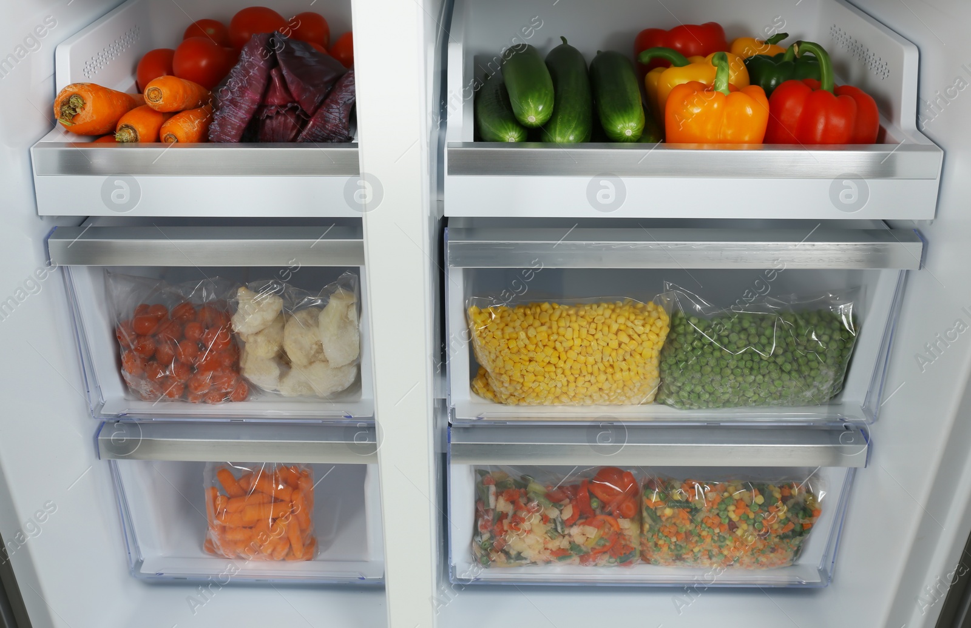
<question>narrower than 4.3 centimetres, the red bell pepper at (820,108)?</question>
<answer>No.</answer>
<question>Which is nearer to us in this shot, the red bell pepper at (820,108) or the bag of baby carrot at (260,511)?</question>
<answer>The red bell pepper.</answer>
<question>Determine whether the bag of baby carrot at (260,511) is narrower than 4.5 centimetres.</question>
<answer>No.</answer>
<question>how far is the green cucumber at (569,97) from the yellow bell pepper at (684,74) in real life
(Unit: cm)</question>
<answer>About 11.0 centimetres.</answer>
